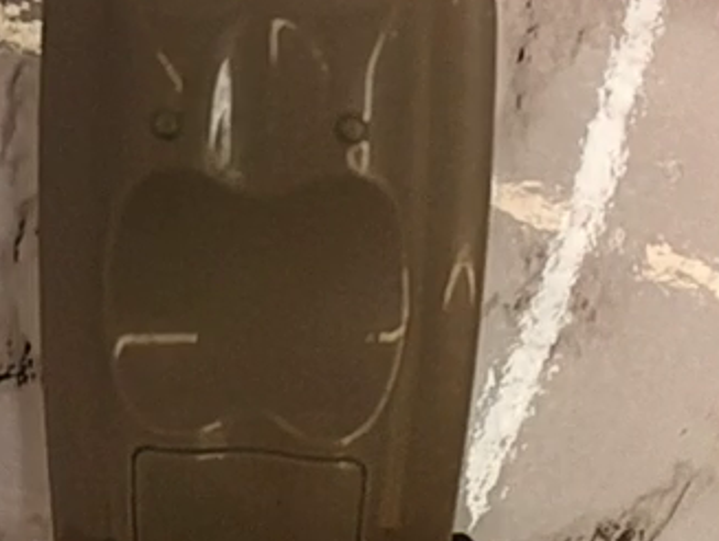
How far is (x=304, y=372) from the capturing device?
2.96 inches

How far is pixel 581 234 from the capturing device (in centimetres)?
9.7

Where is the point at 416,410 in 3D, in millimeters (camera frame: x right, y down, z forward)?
(6, 15, 79)

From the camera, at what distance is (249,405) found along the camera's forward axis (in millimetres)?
75

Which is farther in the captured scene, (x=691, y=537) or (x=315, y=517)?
(x=691, y=537)

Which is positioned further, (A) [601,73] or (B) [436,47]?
(A) [601,73]

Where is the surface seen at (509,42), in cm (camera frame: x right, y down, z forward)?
(2.0, -2.9, 9.1)

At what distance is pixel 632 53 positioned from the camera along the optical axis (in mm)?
94

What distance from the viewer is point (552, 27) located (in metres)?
0.092

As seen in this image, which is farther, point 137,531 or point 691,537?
point 691,537

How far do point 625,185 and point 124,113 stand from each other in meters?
0.066

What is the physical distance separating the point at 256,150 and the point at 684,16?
6.5 cm

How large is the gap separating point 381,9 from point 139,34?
0.024 metres

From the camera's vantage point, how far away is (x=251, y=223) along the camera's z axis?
0.072m

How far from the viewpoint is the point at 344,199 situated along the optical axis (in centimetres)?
7.3

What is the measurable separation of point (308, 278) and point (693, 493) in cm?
7.6

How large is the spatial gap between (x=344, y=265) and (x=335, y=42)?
2.2 cm

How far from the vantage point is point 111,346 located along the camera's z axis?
0.238 ft

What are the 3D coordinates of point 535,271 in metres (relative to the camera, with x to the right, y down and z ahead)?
(0.023, 0.000, 0.097)

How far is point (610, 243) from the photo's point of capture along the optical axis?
0.098m

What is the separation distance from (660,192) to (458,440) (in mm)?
45
